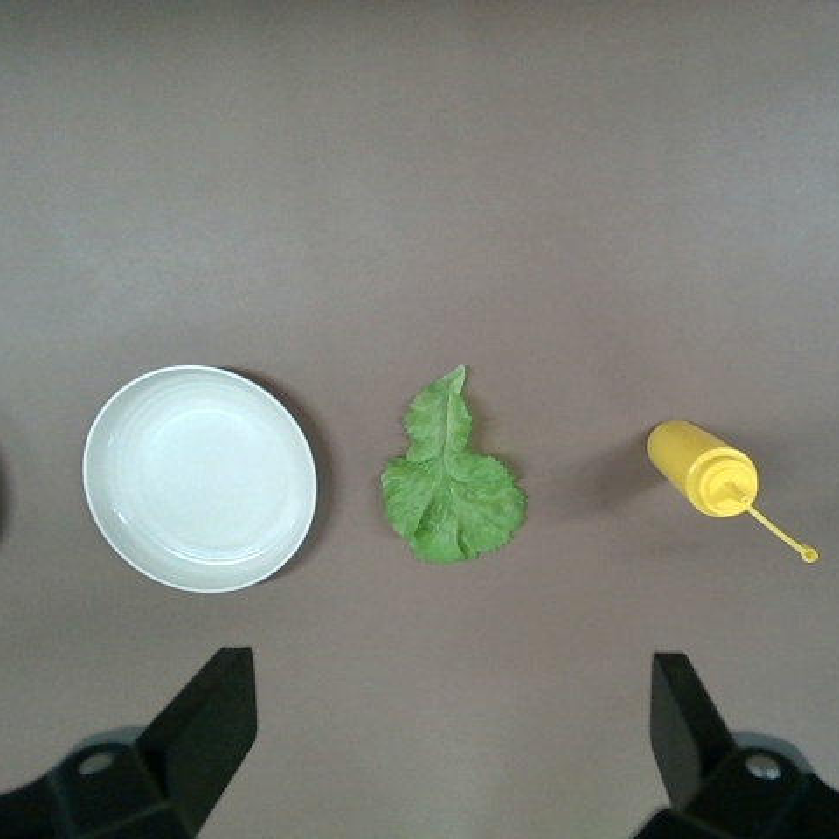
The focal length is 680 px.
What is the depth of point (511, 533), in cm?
58.7
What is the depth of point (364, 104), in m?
0.538
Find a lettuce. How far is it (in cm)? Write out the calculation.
Location: (448, 481)
Opposite edges: (409, 407), (478, 556)
Span in pixels = √((478 − 409)² + (556 − 407)²) = 164 px
Actual span ≈ 14.4 cm
Distance = focal length × actual span / span in pixels = 680 × 14.4 / 164 = 59.7 cm
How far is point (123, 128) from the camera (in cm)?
54.3
